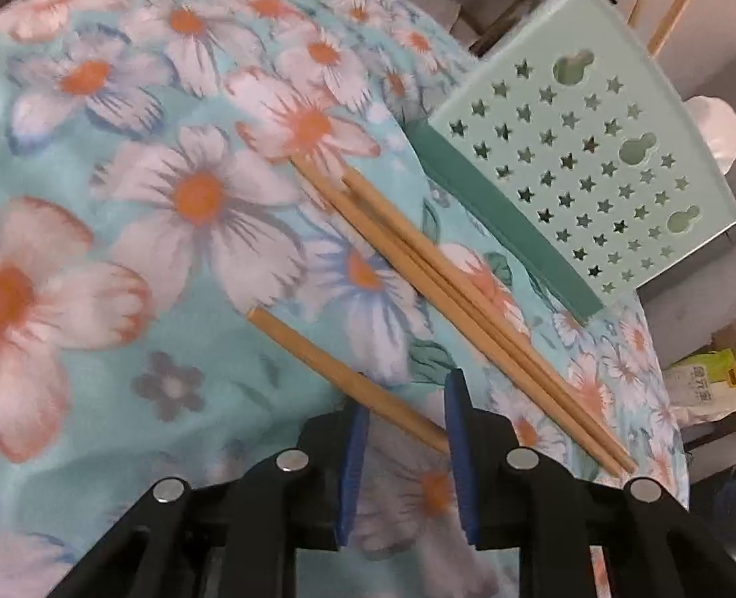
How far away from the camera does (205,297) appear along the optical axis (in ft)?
0.335

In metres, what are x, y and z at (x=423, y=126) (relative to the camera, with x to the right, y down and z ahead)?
(0.029, -0.094, 0.209)

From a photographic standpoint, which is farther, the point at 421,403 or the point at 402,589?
the point at 421,403

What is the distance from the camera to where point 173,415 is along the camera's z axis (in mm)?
84

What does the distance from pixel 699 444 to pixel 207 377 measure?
1.945m

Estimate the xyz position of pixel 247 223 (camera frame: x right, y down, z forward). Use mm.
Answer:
(-37, -23, 119)

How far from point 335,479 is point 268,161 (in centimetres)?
10.8

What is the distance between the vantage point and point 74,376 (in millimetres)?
72

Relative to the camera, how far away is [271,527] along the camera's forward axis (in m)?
0.061

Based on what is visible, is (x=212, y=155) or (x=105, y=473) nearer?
(x=105, y=473)

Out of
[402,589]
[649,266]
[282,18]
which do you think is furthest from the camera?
[649,266]

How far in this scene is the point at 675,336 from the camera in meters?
1.738

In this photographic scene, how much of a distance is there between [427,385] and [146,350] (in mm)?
88

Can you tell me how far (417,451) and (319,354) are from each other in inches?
1.67

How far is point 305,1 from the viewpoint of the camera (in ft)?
0.717

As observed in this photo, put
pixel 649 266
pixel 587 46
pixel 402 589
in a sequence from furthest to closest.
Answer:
pixel 649 266 > pixel 587 46 > pixel 402 589

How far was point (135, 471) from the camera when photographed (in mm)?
72

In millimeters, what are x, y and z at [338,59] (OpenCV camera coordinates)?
(-18, -121, 182)

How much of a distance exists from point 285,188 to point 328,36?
0.389ft

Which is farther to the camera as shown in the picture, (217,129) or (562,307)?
(562,307)

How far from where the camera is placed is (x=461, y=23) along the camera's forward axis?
1.266m

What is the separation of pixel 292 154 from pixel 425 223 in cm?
6.1

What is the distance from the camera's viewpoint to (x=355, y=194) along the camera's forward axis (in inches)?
6.06
